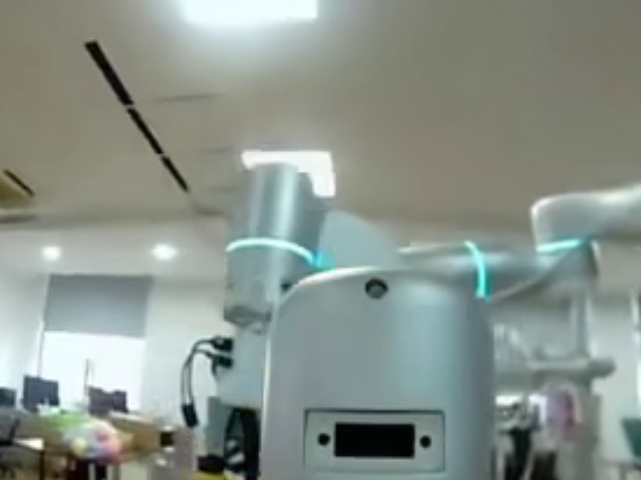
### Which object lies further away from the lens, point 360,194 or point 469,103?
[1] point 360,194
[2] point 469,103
1

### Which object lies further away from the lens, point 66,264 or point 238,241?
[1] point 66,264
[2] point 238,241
1

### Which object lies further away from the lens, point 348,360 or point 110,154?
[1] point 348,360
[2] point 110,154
2

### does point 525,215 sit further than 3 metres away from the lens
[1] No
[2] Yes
2

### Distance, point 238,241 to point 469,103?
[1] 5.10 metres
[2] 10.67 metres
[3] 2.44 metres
3

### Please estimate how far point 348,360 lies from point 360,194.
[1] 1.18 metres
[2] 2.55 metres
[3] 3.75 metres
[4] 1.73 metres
3

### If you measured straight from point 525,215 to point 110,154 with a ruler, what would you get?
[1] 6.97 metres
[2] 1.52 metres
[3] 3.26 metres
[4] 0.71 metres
3

